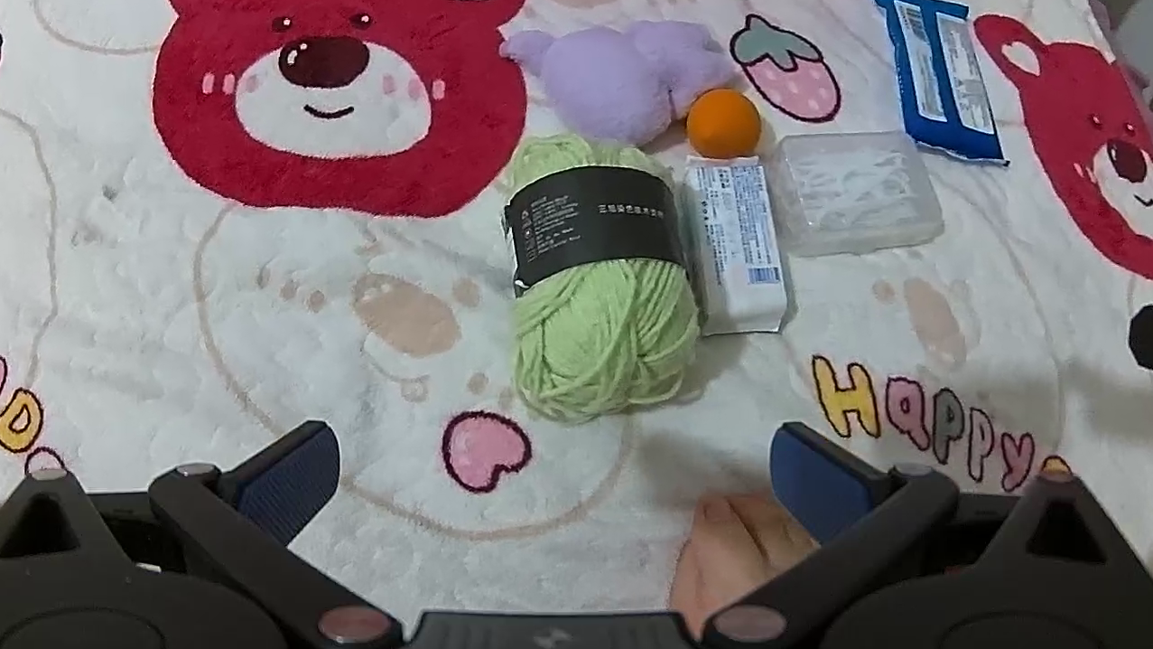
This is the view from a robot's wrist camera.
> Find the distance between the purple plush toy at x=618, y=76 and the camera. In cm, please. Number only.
34.0
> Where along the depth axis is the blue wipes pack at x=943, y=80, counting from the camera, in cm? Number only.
38.0
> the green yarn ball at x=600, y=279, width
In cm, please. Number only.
7.2
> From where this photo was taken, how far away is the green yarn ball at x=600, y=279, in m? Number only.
0.254
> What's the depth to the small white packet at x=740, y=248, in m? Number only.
0.323
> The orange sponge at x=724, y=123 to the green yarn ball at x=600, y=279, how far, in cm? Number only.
13.5
